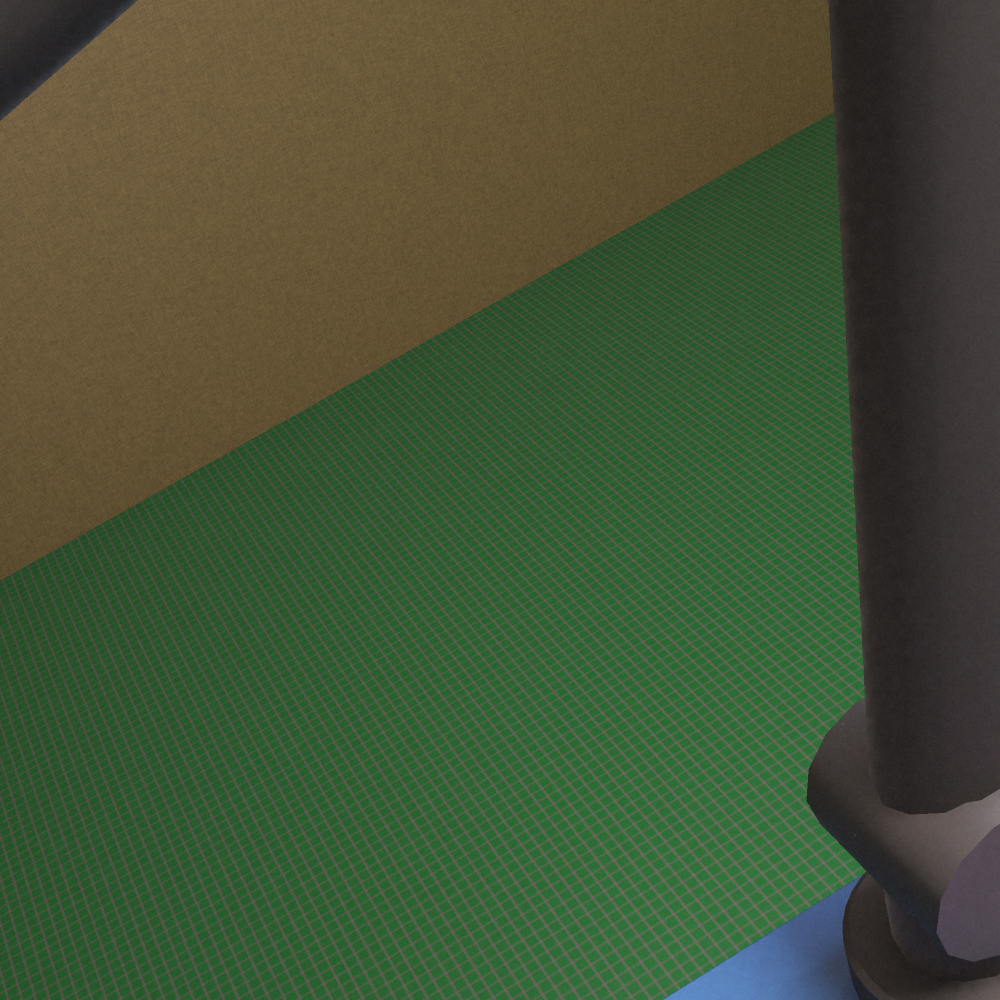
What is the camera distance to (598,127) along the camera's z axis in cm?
332.9

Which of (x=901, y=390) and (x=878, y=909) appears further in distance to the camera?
(x=878, y=909)

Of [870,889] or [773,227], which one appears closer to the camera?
[870,889]

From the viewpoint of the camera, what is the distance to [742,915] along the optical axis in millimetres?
1970

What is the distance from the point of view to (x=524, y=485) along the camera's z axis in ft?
9.236

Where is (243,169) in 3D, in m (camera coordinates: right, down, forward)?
(-0.482, -0.622, 2.944)

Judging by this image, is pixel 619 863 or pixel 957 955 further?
pixel 619 863

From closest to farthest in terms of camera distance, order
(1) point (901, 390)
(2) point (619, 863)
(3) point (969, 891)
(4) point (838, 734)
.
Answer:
1. (1) point (901, 390)
2. (3) point (969, 891)
3. (4) point (838, 734)
4. (2) point (619, 863)

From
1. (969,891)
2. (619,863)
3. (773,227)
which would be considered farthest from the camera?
(773,227)

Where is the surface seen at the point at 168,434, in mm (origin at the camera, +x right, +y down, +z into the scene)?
(-653, -129, 3085)

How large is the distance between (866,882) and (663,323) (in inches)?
90.95

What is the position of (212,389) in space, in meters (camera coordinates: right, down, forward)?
(-0.569, -0.219, 3.096)

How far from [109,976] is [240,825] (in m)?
0.285

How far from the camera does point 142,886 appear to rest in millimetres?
2282

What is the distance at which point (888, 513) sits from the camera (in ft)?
2.180

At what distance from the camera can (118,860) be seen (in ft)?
7.667

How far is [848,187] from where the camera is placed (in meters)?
0.596

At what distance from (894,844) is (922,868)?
0.020 m

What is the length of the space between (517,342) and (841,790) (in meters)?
2.465

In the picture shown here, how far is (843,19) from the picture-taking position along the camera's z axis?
0.557m

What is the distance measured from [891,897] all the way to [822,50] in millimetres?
3058

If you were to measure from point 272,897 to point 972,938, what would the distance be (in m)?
1.575

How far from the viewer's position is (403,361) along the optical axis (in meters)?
3.275
